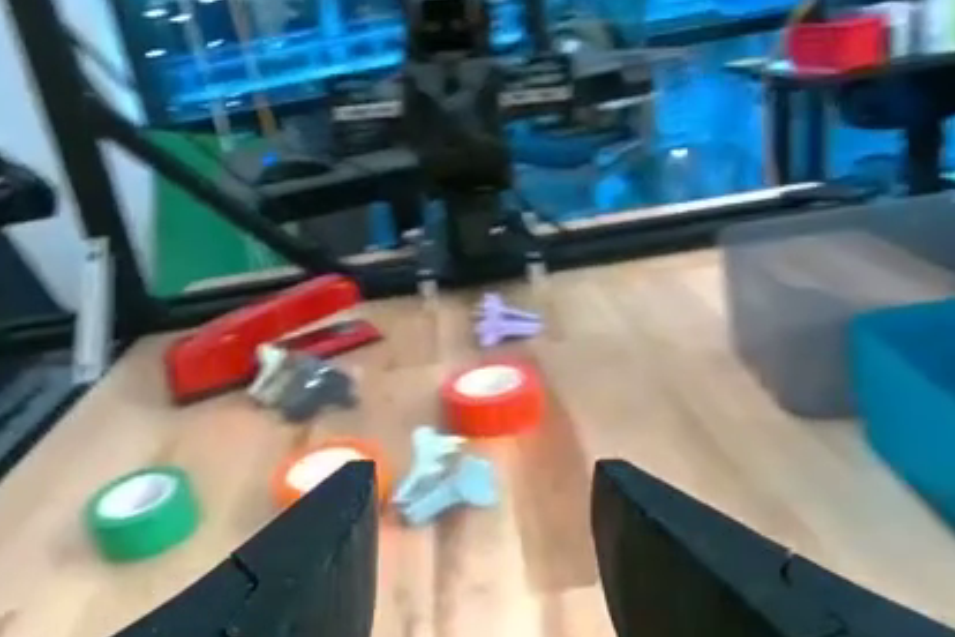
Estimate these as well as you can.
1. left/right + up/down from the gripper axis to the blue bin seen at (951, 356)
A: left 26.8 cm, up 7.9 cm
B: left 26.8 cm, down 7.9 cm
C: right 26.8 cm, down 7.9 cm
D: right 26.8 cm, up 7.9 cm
C
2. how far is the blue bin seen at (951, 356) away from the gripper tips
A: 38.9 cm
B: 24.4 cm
A
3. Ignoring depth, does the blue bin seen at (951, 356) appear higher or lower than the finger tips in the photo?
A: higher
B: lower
A
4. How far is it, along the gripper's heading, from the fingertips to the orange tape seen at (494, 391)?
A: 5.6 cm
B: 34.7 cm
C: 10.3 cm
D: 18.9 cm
B
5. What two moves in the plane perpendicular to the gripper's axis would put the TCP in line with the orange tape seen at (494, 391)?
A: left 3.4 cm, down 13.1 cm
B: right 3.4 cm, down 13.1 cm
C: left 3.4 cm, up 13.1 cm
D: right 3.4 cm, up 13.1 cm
B
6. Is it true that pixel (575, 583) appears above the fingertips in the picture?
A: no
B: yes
A
